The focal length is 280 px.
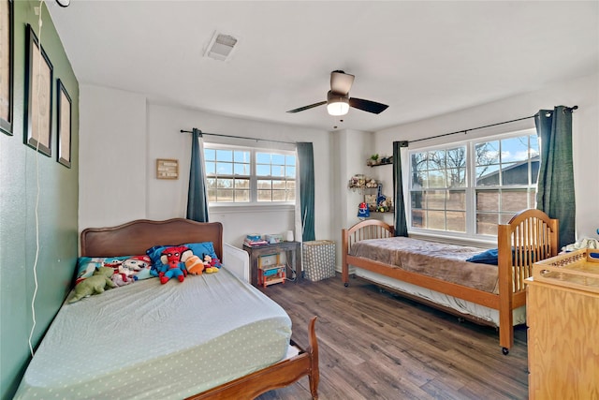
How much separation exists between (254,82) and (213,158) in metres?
1.50

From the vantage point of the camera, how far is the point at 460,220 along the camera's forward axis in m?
3.83

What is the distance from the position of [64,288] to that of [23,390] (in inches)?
49.0

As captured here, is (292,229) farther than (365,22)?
Yes

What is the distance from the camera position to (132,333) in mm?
1599

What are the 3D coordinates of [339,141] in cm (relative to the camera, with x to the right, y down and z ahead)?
(68, -99, 478)

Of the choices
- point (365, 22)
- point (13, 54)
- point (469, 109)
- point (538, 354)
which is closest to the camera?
point (13, 54)

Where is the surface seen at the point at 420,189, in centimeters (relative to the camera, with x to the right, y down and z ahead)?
(188, -16, 432)

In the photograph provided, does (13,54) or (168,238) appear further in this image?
(168,238)

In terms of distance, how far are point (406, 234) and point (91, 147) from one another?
4157 millimetres

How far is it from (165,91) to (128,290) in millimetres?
2021

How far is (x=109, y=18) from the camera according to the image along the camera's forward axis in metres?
1.76

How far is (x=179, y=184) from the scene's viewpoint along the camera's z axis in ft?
11.7

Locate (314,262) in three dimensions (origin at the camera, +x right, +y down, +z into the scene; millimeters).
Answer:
(224, 969, 4309)

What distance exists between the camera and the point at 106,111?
115 inches

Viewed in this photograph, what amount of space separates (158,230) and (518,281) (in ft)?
11.9

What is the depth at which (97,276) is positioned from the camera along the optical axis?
2.32 metres

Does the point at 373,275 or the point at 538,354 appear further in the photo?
the point at 373,275

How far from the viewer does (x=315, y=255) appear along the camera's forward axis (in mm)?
4344

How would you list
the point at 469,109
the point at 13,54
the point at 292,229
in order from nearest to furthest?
the point at 13,54
the point at 469,109
the point at 292,229

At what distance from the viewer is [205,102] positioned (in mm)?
3311

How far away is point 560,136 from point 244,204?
3668 mm

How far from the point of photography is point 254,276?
154 inches
